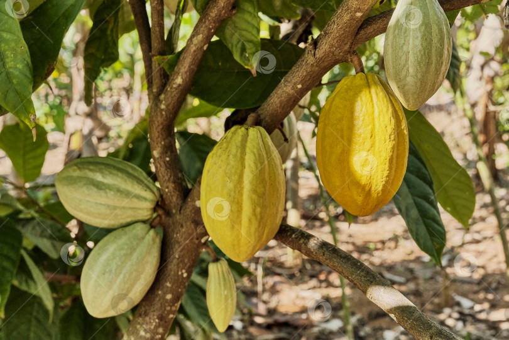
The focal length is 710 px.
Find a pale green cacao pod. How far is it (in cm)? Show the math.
Position in the image: (242, 192)
Edge pixels: (239, 261), (246, 126)
Size in pixels = √((246 - 239)² + (261 - 126)²) = 135 px
Real size ≈ 16.7 cm
Depth = focal length × real size / size in pixels = 710 × 16.7 / 135 = 87.8 cm
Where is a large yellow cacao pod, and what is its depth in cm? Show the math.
Position in the image: (362, 143)
Edge pixels: (361, 215), (362, 73)
Size in pixels = √((362 - 361)² + (215 - 73)²) = 142 px
Real size ≈ 16.7 cm
Depth = focal length × real size / size in pixels = 710 × 16.7 / 142 = 83.5 cm
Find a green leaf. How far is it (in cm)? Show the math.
Position in the image: (235, 77)
Edge pixels: (168, 72), (300, 56)
Size in pixels = √((300 - 168)² + (72 - 56)²) = 133 px
Real size ≈ 19.9 cm
Depth = focal length × real size / size in pixels = 710 × 19.9 / 133 = 106.2 cm
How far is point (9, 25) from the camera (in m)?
0.851
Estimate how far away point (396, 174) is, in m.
0.845
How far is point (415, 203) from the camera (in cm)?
111.8
